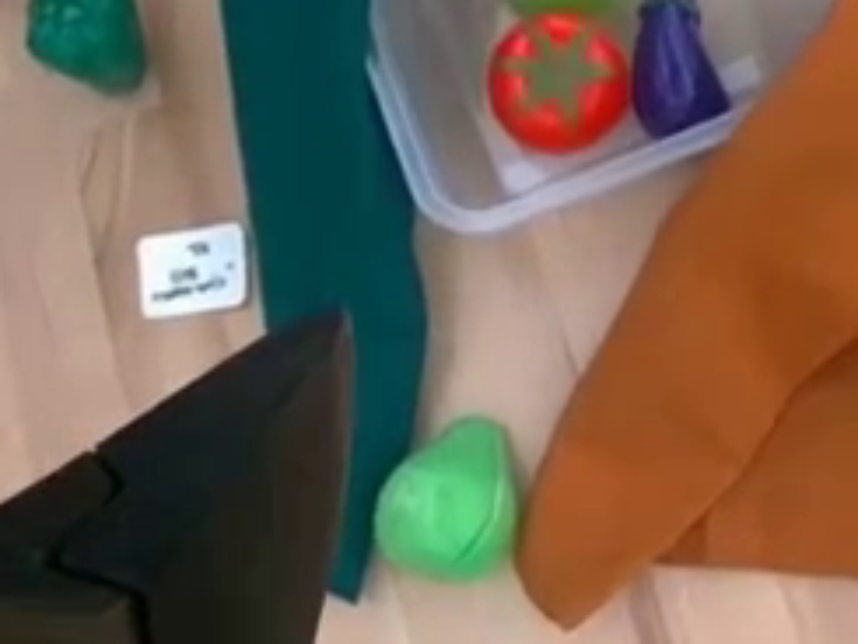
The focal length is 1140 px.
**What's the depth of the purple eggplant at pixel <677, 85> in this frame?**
Roughly 0.436 m

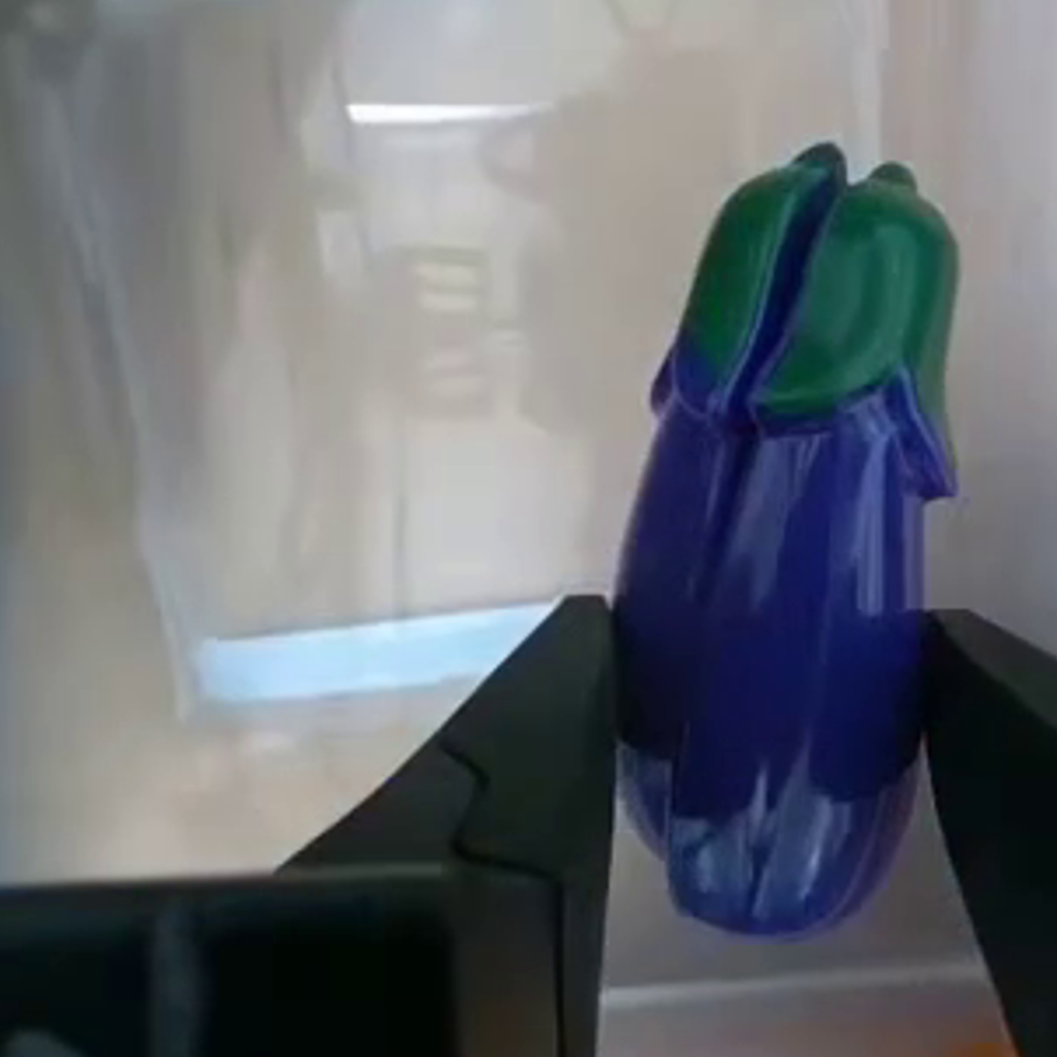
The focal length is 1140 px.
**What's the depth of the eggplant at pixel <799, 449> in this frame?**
Roughly 0.093 m

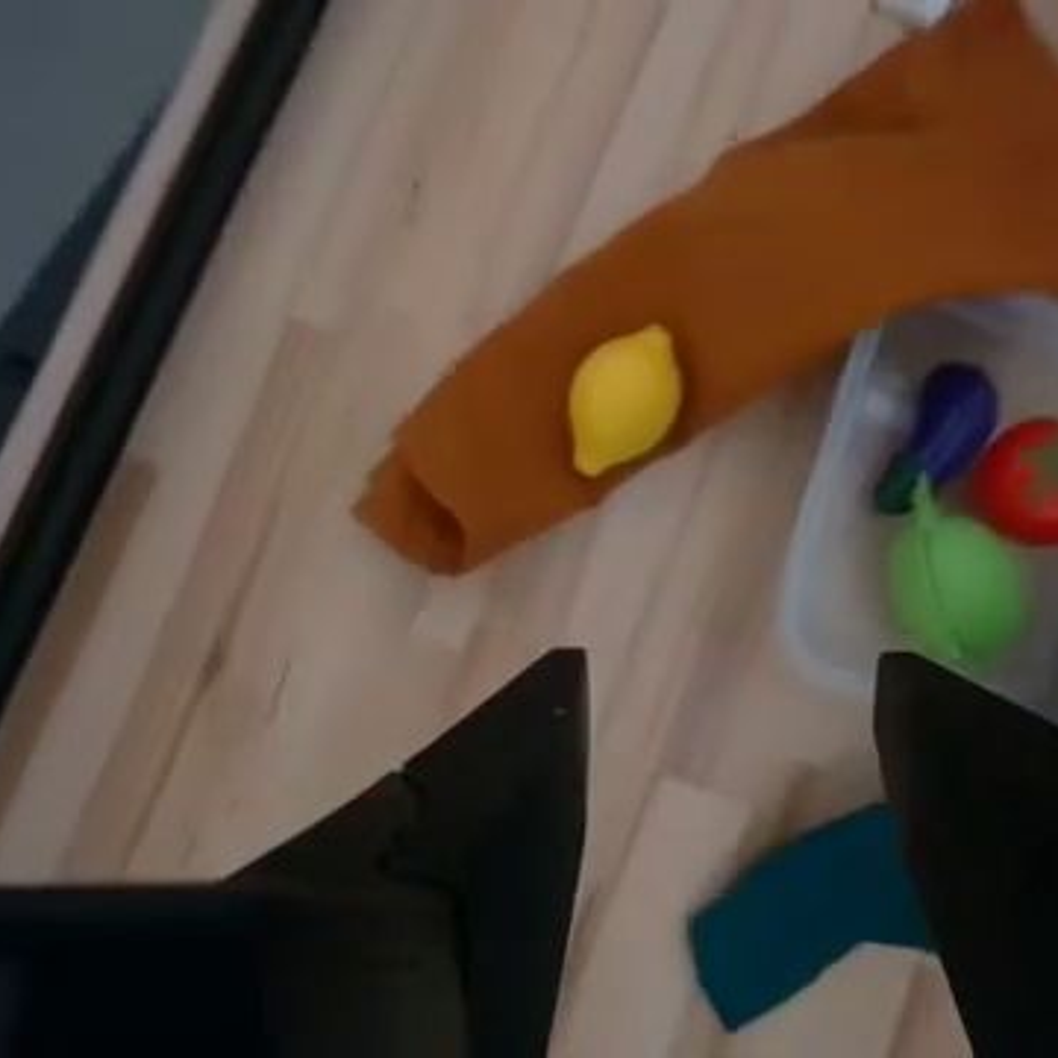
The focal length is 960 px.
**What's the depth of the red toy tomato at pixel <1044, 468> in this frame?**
Roughly 0.390 m

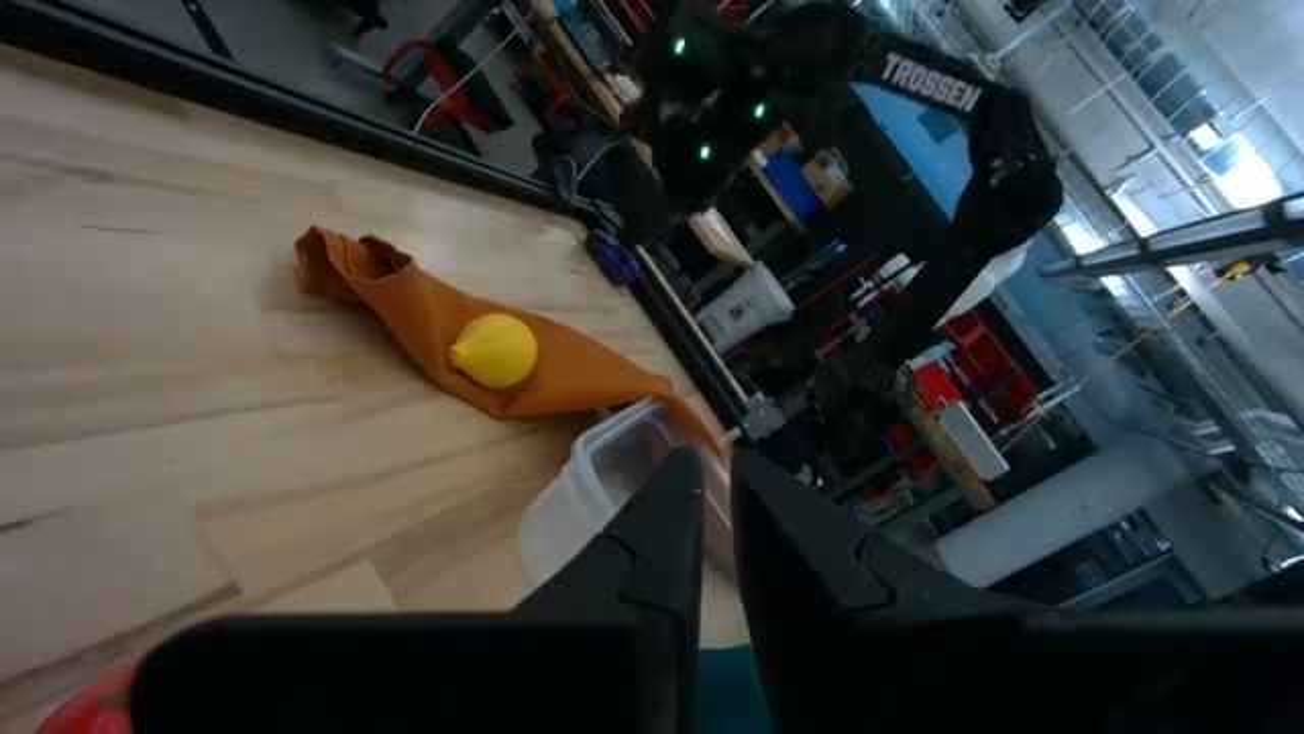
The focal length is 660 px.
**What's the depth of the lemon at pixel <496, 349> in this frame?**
Roughly 0.376 m

